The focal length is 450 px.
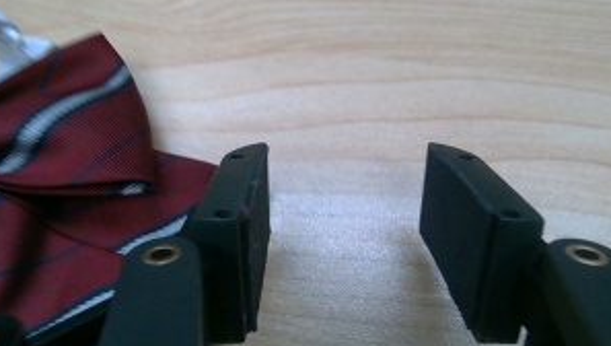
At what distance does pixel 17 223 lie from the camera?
10.7cm

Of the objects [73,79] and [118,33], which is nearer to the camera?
[73,79]

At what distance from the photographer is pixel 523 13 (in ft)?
0.52

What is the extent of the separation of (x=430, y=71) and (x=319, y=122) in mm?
42

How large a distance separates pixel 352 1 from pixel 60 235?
4.86 inches

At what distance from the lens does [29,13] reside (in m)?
0.17

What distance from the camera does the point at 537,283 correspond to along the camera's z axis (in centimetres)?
6.8

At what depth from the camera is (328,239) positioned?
0.12 metres

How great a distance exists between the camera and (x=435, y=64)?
0.483ft

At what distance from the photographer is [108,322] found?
55 millimetres

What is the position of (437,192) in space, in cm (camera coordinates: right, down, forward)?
(2.7, 0.4, 9.2)

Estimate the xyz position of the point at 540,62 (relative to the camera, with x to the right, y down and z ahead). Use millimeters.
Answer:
(78, -37, 146)

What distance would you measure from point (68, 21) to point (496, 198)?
16.1cm

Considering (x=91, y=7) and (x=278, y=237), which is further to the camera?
(x=91, y=7)

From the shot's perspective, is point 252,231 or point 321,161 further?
point 321,161

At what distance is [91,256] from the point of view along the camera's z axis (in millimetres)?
111

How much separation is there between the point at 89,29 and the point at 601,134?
0.572ft
